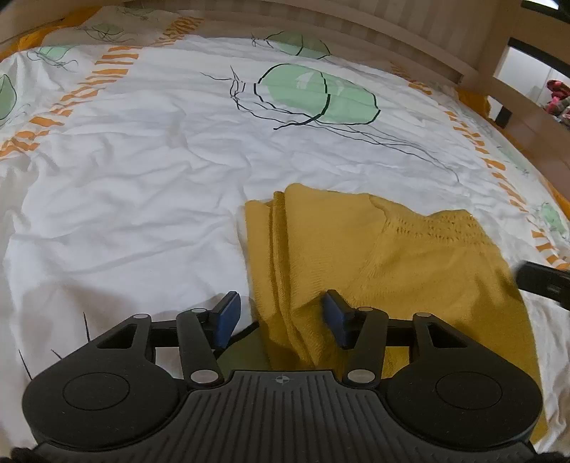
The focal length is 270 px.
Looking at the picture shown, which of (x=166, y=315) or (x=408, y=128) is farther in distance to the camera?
(x=408, y=128)

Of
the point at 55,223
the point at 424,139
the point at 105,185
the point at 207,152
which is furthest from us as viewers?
the point at 424,139

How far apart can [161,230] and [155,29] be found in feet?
2.804

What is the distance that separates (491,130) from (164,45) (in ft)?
3.504

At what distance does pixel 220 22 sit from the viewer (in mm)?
714

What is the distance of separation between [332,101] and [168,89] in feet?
0.877

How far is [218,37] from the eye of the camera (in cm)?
63.0

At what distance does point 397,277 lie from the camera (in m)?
0.150

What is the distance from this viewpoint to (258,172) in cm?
24.3

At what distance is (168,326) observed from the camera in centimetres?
9.0

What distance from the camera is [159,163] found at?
215mm

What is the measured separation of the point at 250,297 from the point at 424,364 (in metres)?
0.108

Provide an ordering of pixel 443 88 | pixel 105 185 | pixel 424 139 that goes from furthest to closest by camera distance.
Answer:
pixel 443 88 → pixel 424 139 → pixel 105 185

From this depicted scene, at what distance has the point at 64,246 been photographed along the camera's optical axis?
0.136 m

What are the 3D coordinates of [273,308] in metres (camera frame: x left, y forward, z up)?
(0.005, 0.145, -0.039)

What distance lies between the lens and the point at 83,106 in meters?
0.262

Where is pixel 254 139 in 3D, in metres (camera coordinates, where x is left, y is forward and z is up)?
(0.031, 0.283, 0.111)

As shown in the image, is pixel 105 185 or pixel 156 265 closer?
pixel 156 265

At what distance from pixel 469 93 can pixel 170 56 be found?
1244 millimetres

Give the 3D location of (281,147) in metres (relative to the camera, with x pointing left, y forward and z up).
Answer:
(0.000, 0.284, 0.102)

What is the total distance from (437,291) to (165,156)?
24.7 cm

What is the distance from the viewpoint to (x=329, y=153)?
0.969ft

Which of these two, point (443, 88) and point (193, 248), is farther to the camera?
point (443, 88)
